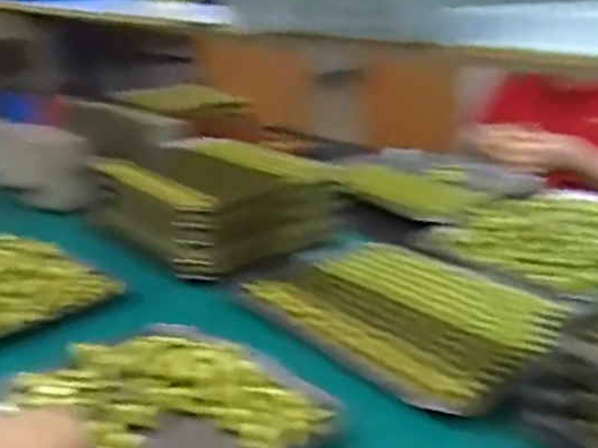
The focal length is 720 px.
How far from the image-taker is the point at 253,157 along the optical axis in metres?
1.282

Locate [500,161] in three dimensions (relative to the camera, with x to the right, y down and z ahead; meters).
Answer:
(0.397, -0.125, 1.444)

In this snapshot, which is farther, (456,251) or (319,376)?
(456,251)

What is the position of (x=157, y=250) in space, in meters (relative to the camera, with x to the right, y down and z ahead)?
(-0.249, 0.047, 1.259)

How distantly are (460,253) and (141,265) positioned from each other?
1.835 ft

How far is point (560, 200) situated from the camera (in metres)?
1.146

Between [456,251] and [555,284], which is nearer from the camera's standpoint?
[555,284]

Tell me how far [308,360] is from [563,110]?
91.6 cm

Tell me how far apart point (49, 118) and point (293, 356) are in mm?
1100

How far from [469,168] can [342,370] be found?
796 millimetres

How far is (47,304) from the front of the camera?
90.1 cm

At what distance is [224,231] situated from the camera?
1.061 meters

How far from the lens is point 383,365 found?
0.759 metres

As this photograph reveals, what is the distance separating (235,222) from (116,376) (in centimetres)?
38.2

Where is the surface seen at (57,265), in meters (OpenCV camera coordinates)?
(-0.323, 0.055, 0.945)

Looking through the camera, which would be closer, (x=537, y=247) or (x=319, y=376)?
(x=319, y=376)

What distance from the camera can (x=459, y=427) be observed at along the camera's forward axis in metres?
0.670

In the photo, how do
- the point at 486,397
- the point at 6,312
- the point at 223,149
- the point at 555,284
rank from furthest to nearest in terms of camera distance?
the point at 223,149 → the point at 555,284 → the point at 6,312 → the point at 486,397

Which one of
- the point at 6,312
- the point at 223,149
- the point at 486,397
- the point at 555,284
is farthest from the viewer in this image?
the point at 223,149

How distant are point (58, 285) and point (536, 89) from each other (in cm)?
97.5

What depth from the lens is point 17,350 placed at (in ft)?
2.607

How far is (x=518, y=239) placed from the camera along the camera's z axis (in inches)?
41.79

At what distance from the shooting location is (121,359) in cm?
74.3
